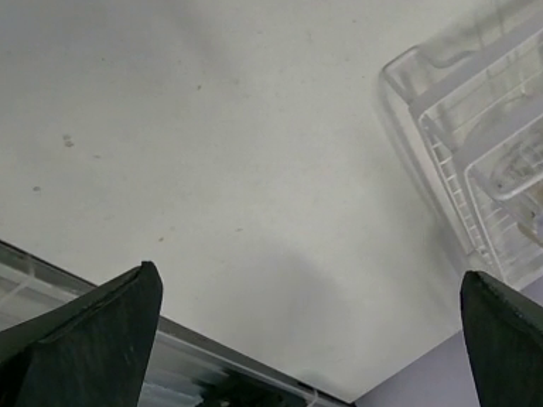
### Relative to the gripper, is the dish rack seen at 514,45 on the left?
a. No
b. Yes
a.

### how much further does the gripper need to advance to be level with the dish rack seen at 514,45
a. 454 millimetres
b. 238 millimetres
b.

